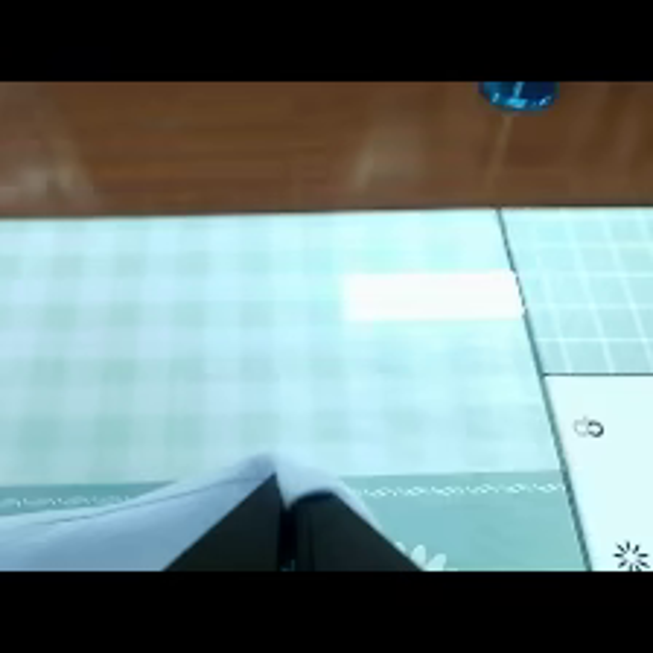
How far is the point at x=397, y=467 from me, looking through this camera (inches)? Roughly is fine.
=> About 28 inches from the camera.
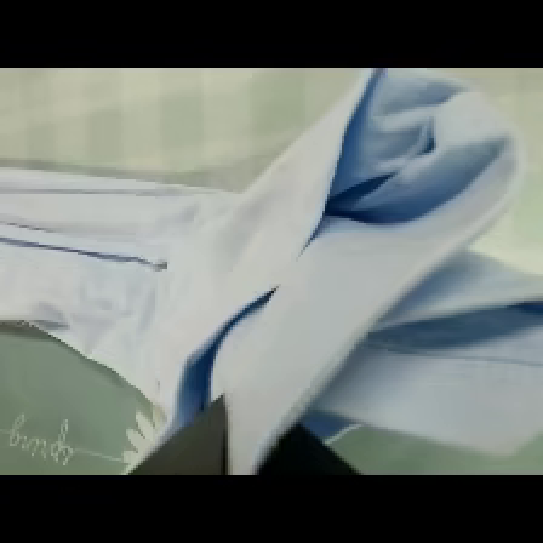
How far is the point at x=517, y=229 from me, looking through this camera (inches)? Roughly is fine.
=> About 11 inches from the camera.
